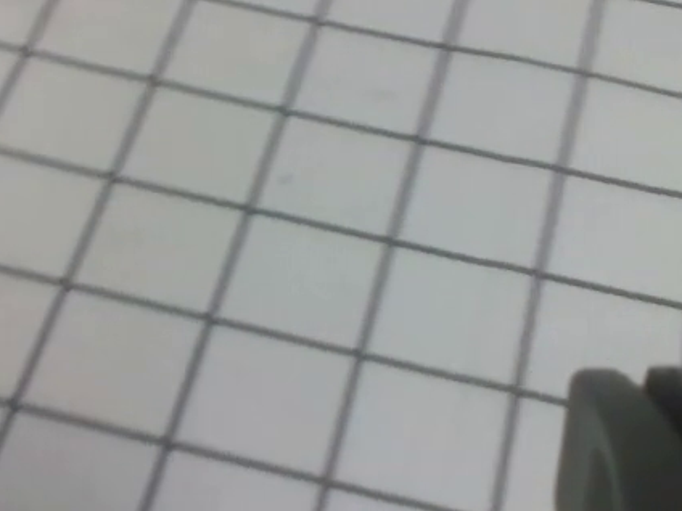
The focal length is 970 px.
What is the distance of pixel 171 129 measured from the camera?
330mm

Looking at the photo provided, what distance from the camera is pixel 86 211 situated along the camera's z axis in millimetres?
314

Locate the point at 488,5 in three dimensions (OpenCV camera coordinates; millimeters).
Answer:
(53, -92, 363)

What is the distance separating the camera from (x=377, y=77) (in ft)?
1.133

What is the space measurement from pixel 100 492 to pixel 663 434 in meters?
0.211

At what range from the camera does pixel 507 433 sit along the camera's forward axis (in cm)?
28.9

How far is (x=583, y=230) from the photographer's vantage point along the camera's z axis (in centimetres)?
32.2

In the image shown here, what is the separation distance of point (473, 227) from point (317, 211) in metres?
0.051

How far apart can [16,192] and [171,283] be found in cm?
6.3

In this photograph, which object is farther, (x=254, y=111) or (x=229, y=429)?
(x=254, y=111)

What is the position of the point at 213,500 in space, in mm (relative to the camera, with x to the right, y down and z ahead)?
(-36, 70, 273)

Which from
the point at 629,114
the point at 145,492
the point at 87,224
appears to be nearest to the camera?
the point at 145,492

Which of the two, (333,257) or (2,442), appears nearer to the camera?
(2,442)

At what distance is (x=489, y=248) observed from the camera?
1.040 feet

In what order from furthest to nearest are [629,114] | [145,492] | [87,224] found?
[629,114] → [87,224] → [145,492]

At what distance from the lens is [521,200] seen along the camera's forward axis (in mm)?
326

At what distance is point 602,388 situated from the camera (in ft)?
0.353

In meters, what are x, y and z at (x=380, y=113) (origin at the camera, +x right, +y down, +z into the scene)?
(0.014, -0.049, 0.339)

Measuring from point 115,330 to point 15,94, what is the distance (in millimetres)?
99

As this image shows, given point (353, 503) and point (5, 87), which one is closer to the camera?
point (353, 503)

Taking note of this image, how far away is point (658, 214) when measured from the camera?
1.073ft

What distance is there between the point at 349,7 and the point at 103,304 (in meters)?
0.145
